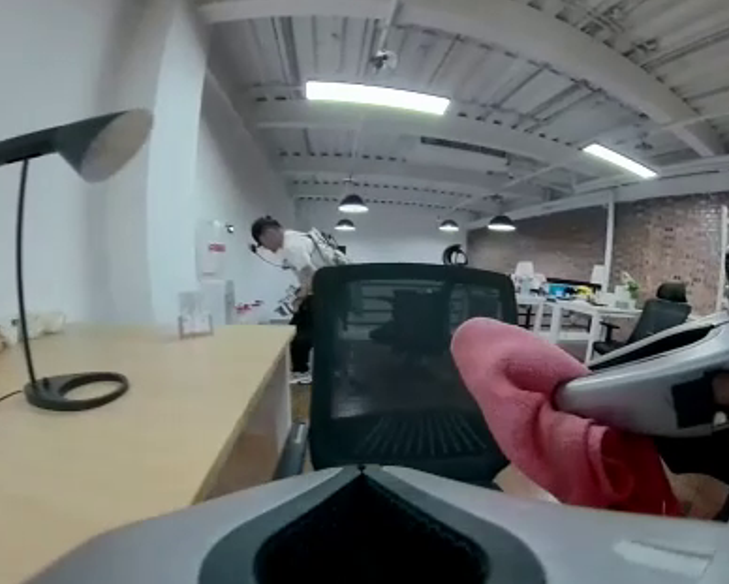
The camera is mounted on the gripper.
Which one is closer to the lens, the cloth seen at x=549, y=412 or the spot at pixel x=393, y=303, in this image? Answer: The cloth seen at x=549, y=412 is nearer.
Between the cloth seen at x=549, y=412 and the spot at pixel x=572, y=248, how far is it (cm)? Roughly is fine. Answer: They're about 577 centimeters apart.
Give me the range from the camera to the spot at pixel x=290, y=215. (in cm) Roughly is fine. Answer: 489 centimeters, roughly.
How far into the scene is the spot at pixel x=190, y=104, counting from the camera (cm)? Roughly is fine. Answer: 144 centimeters, roughly.
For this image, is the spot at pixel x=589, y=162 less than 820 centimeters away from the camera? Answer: Yes
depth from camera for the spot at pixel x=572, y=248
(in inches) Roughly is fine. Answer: Maybe 178 inches.
